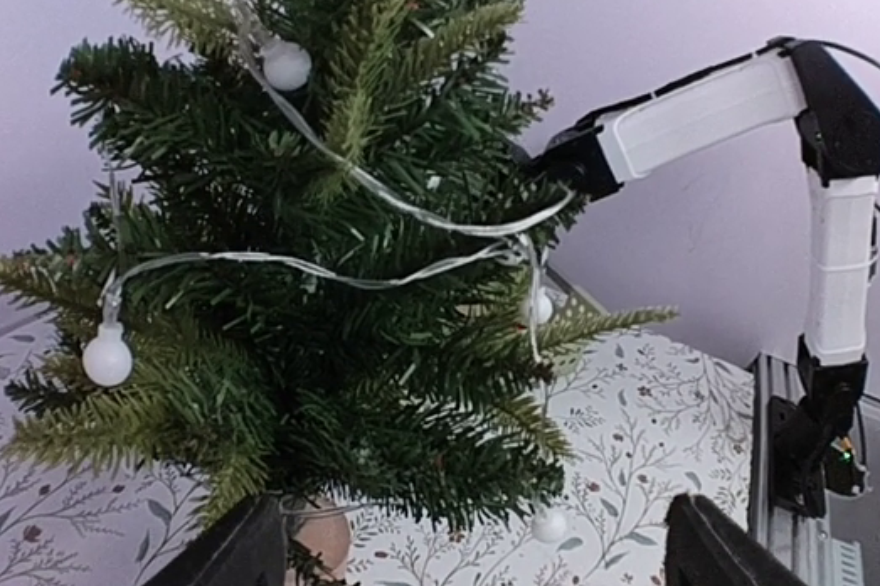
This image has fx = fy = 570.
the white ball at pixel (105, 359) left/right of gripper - left
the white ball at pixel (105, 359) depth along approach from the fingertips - 5.0 centimetres
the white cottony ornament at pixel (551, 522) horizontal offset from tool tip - 6.2 centimetres to the right
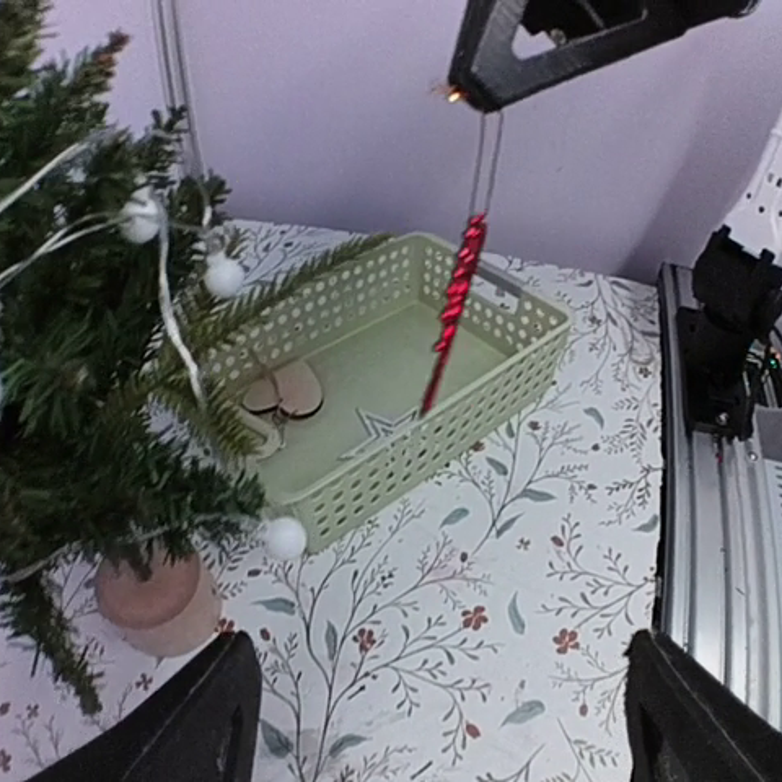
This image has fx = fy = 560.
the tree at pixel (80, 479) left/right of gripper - left
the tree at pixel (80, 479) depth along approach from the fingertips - 4.7 centimetres
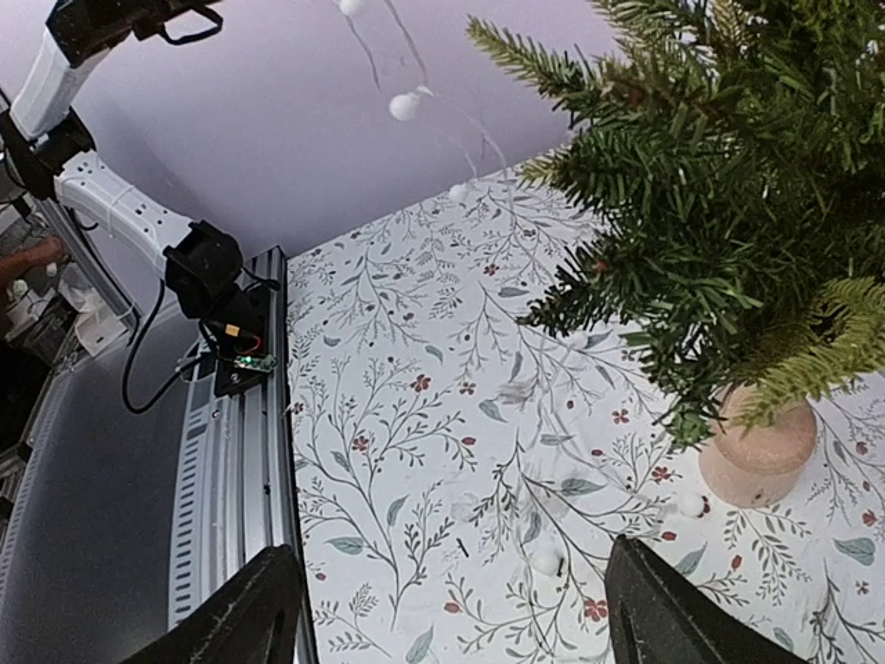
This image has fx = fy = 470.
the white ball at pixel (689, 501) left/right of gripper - right
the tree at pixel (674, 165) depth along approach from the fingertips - 7.2 centimetres
